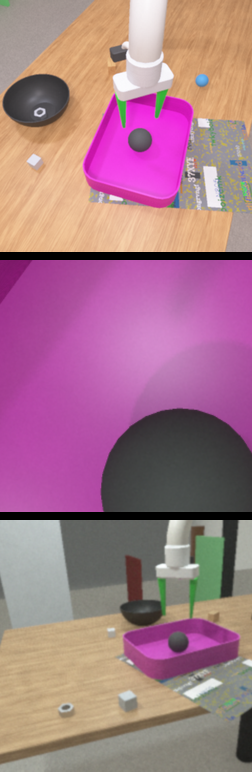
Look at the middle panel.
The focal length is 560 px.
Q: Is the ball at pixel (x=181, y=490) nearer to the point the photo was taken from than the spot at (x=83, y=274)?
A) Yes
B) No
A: A) Yes
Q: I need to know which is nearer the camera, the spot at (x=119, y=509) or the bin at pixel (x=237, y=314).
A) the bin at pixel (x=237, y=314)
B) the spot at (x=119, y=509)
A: B) the spot at (x=119, y=509)
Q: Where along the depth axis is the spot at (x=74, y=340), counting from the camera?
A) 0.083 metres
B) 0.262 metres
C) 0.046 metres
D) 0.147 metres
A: B) 0.262 metres
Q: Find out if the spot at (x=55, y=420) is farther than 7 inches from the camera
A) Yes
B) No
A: A) Yes
